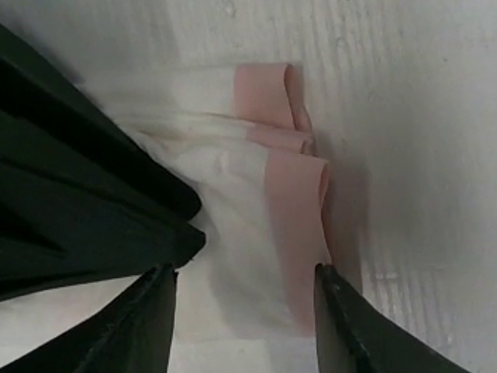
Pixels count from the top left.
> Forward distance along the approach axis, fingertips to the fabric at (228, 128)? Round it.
4 centimeters
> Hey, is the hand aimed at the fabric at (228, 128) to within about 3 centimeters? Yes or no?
yes
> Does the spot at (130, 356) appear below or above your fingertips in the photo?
below
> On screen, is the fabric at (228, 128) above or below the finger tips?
above
